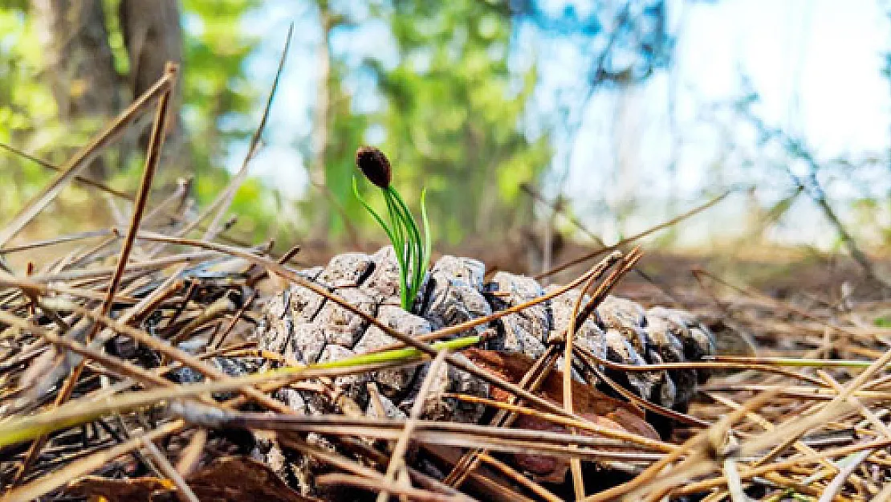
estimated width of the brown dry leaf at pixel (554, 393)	19 millimeters
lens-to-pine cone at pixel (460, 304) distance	146 millimeters
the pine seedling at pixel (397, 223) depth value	147 millimeters
